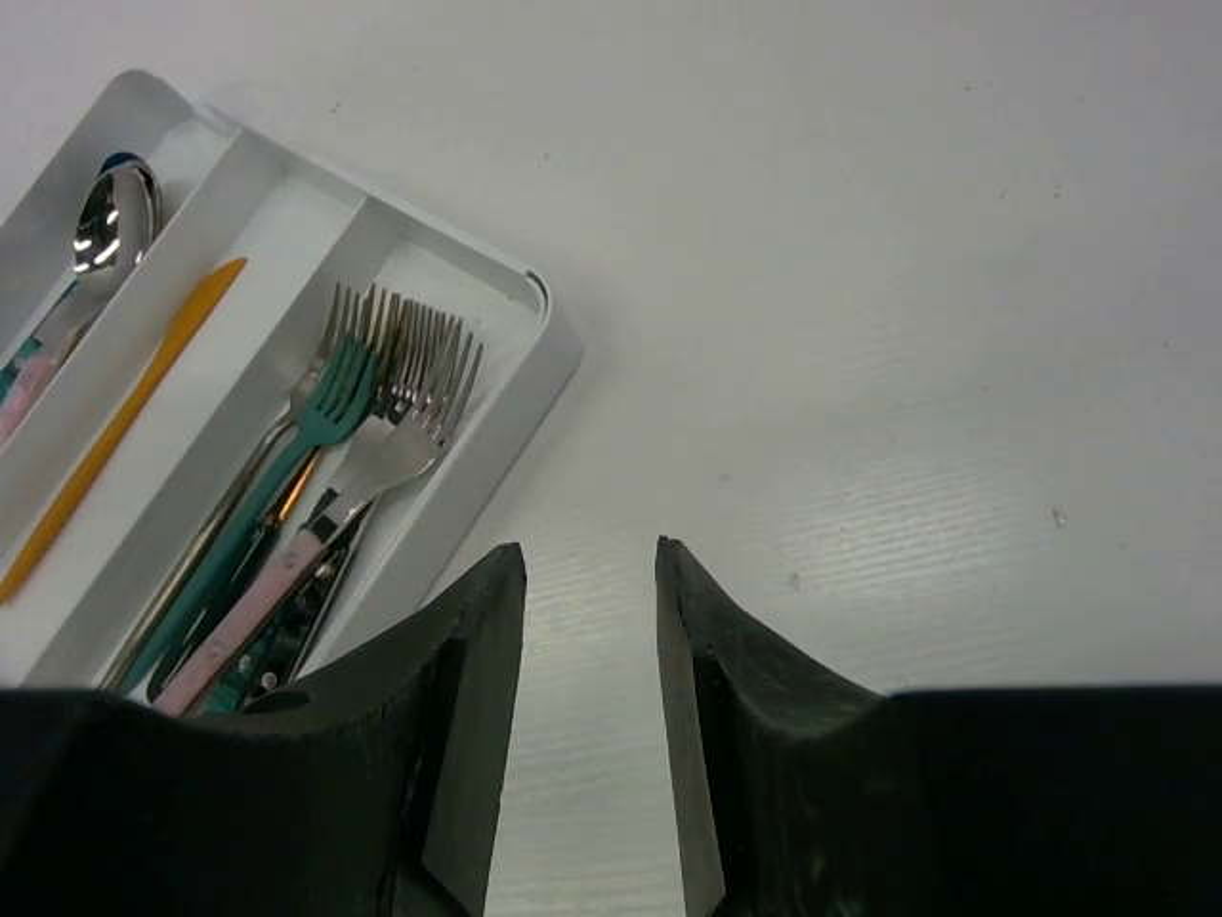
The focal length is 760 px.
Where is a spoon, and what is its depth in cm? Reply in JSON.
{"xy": [121, 214], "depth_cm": 34.0}
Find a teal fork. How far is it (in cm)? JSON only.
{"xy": [337, 405], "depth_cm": 31.2}
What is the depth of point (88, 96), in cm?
40.4
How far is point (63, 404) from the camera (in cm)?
32.8
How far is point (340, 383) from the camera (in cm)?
31.2
